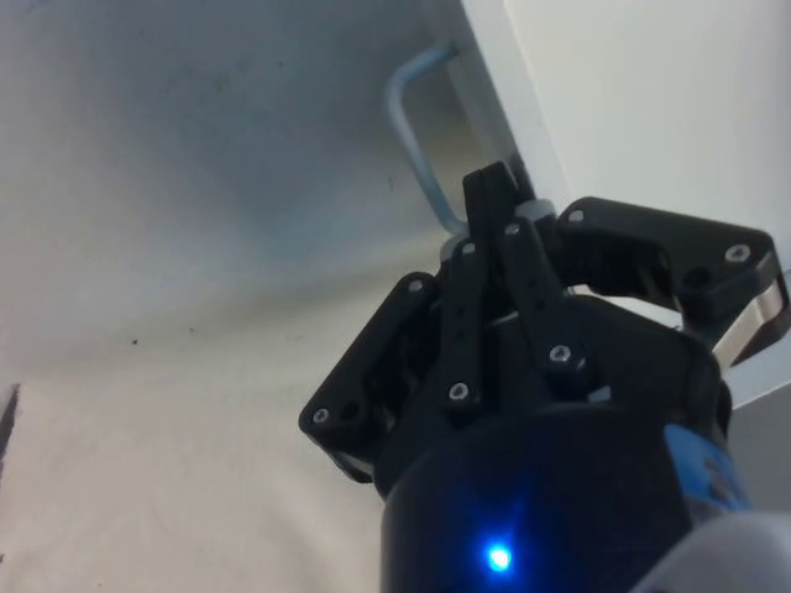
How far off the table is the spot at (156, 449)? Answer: About 0.0 cm
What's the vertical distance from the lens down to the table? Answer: About 44.8 cm
